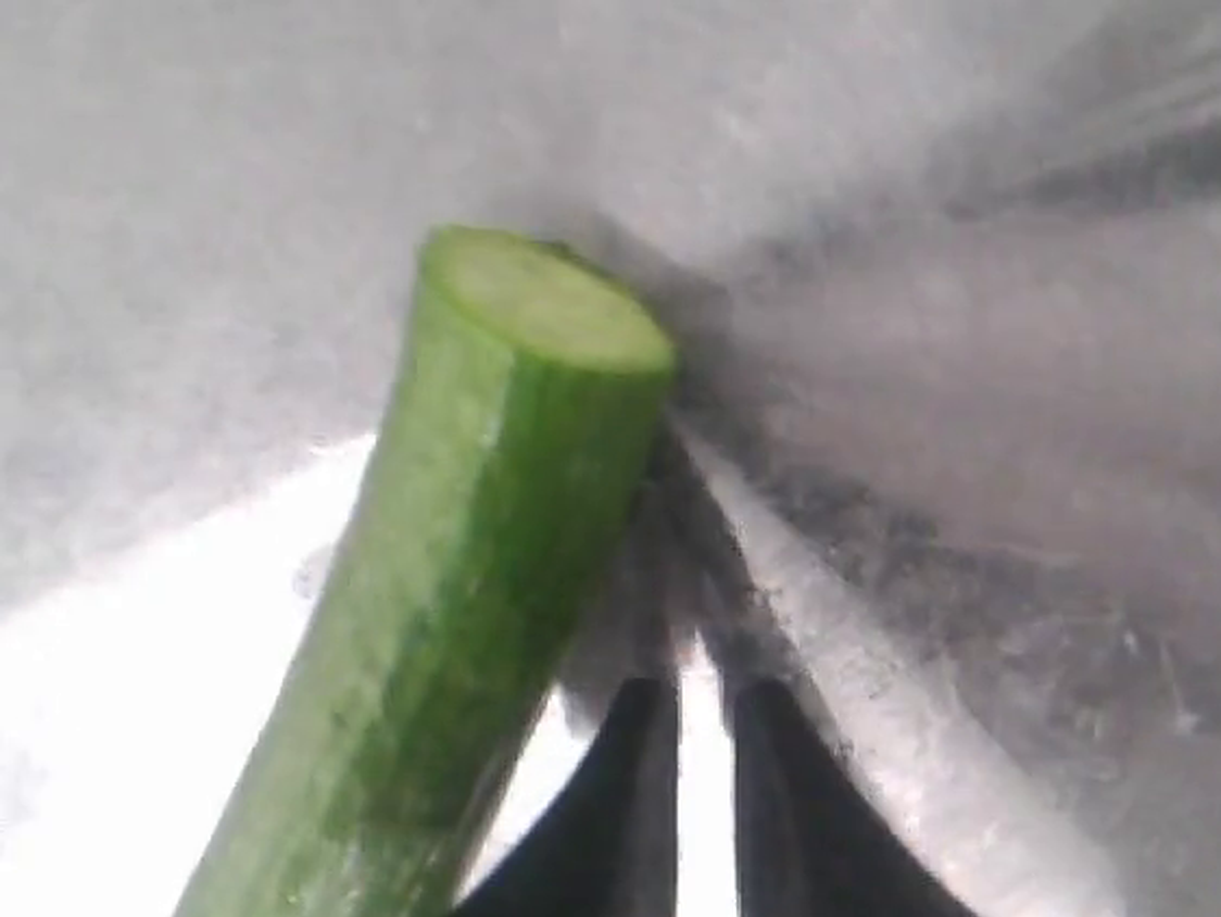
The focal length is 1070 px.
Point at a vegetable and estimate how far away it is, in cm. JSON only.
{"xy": [533, 381], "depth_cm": 8.2}
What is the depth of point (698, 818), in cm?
12.2
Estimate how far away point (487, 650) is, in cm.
8.9
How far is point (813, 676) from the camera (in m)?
0.121
